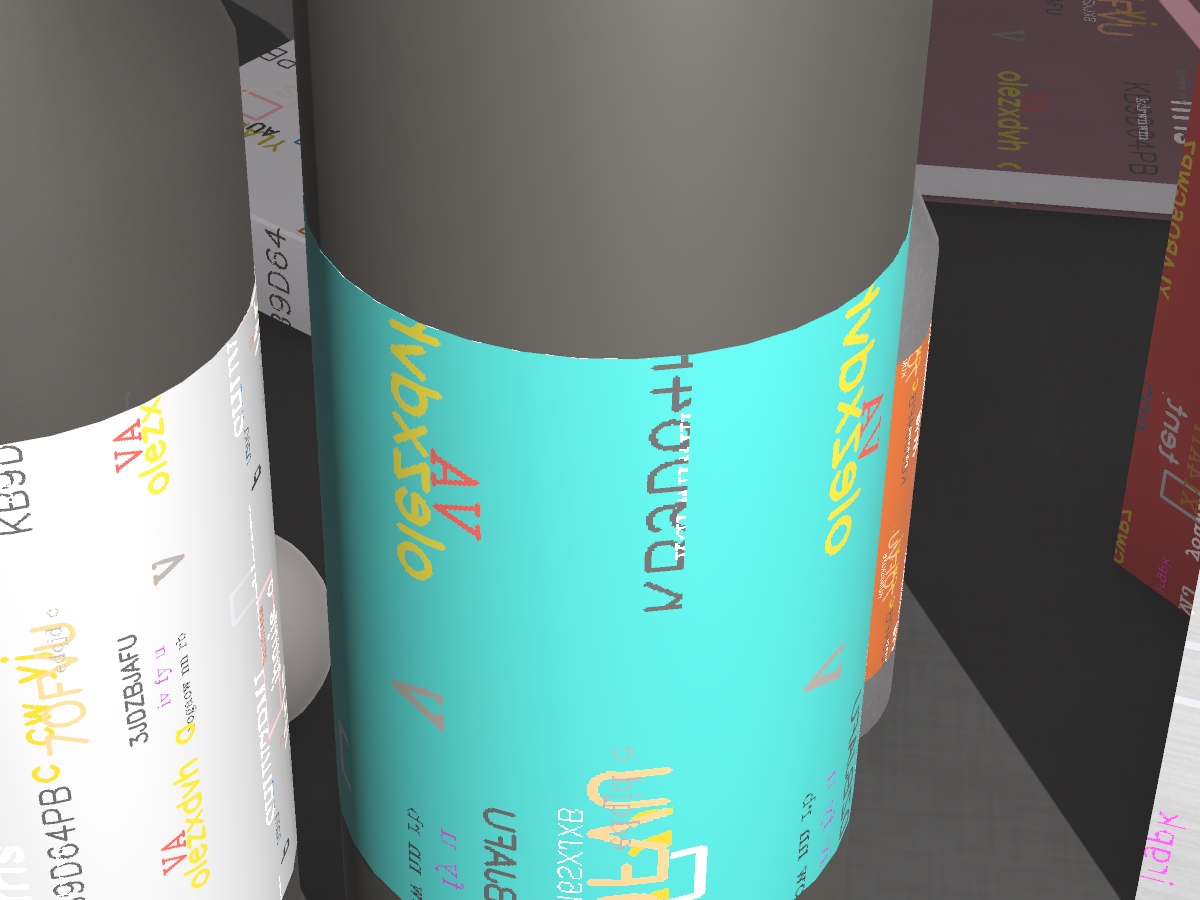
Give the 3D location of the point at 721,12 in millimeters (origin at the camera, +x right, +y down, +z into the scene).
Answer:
(15, -53, 314)

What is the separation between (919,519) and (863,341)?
0.212 metres

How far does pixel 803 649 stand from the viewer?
1.270 ft

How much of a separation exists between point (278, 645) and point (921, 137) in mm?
332

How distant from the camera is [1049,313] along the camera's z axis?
63.6cm

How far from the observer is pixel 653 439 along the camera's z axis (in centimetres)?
35.0

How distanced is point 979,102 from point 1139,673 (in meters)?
0.219

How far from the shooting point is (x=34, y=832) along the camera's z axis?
0.372m

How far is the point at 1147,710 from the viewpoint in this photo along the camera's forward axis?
1.704 ft

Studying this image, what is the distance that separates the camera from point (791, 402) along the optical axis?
0.355 meters

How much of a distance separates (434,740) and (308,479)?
0.193 meters

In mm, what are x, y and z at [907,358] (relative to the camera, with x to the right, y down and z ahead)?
(55, -16, 460)

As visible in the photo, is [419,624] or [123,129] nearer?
[123,129]

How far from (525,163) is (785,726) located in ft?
0.361

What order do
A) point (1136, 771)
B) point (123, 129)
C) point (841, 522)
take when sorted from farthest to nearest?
point (1136, 771) > point (841, 522) > point (123, 129)

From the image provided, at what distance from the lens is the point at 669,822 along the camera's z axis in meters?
0.393

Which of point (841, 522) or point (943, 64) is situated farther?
point (943, 64)

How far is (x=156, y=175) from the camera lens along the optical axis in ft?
1.067

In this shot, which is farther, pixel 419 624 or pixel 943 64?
pixel 943 64

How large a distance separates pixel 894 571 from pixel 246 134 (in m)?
0.233

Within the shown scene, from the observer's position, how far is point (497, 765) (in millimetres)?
388

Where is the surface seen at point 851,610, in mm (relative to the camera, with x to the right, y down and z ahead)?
(38, 24, 396)

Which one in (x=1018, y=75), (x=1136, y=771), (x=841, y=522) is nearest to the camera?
(x=841, y=522)
